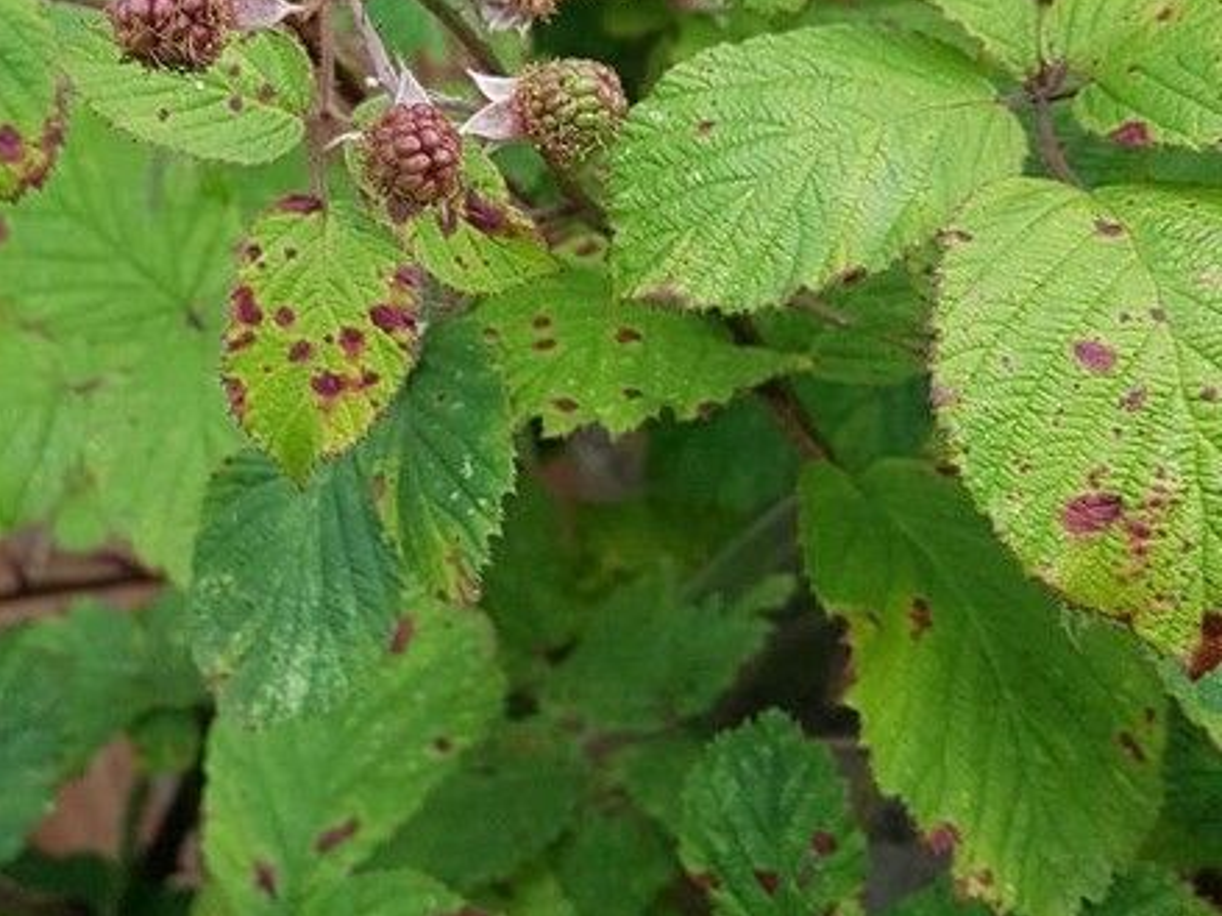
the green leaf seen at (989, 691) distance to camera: 37.0cm
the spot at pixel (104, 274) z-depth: 46.6cm
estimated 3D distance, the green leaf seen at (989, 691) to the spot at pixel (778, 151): 8.1cm
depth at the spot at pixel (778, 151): 33.3cm
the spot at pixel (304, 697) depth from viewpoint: 35.5cm
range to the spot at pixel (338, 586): 35.7cm
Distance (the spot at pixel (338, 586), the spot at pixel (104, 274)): 12.0cm
